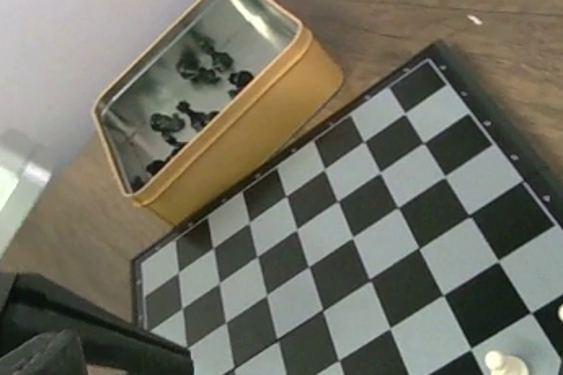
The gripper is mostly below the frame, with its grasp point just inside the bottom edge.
Estimate depth: the board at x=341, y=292. I need it in inches. Write numbers in words.
Answer: Fourteen inches.
If the gripper moves 12 inches in the direction it points, is it still short of the white pawn at x=508, y=374, or not?
Answer: No.
Need the left-right offset of the white pawn at x=508, y=374 wrt the fingertips. I need it in inches. Write numbers in words.
Answer: Right by three inches.
Does aligning the hand with the board involve moving right?
Answer: Yes.
How far vertically does the white pawn at x=508, y=374 sit from the gripper's forward line, in the gripper's own frame (inches)? Write numbers in words.
Answer: Down by five inches.
